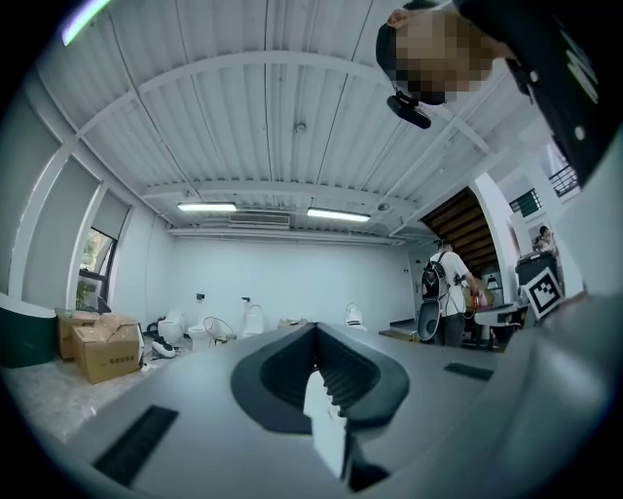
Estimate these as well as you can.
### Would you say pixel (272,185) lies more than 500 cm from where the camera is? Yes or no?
No

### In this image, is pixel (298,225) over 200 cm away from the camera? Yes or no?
Yes

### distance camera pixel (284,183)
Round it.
216 cm

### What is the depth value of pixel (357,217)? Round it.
256 cm

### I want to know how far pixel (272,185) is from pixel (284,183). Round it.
20 cm

